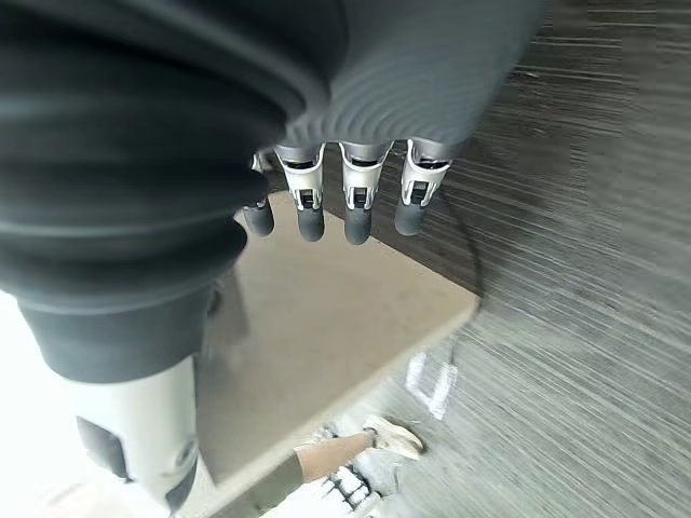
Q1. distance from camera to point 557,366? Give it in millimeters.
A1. 727mm

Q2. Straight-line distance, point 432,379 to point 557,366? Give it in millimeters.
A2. 414mm

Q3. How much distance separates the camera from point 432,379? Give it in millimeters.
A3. 1085mm

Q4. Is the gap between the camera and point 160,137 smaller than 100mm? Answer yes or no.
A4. yes

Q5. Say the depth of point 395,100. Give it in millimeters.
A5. 85mm

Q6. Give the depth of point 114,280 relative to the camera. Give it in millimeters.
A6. 51mm

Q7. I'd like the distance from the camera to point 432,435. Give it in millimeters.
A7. 1208mm

